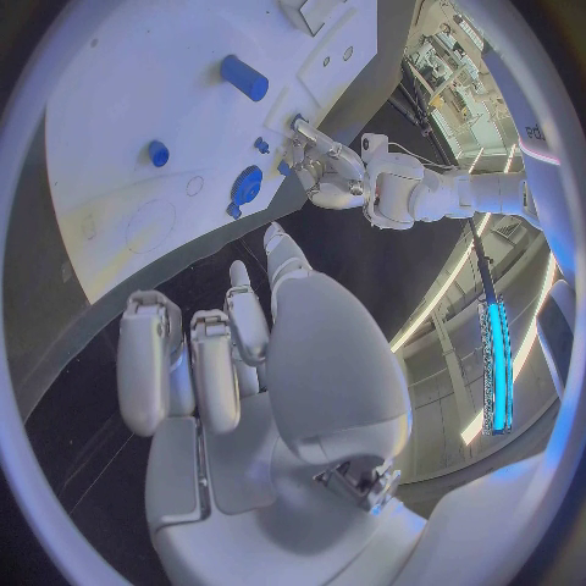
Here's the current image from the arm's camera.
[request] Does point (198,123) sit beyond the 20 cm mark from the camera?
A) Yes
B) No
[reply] B)
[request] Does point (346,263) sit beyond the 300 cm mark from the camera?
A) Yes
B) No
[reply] B)
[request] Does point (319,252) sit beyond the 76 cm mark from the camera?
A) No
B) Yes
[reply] B)
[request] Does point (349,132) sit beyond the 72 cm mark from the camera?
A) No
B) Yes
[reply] A)
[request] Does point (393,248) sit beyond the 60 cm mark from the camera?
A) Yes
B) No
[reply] A)
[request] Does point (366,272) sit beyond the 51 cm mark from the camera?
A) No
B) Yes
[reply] B)
